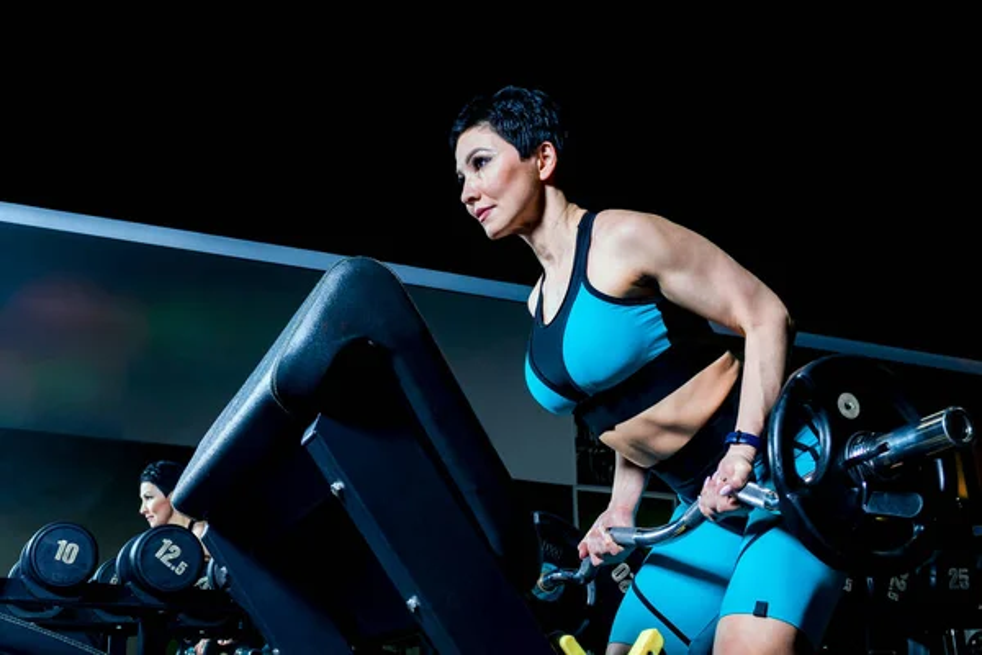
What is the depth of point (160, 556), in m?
3.73
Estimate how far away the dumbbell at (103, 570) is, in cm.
480.1
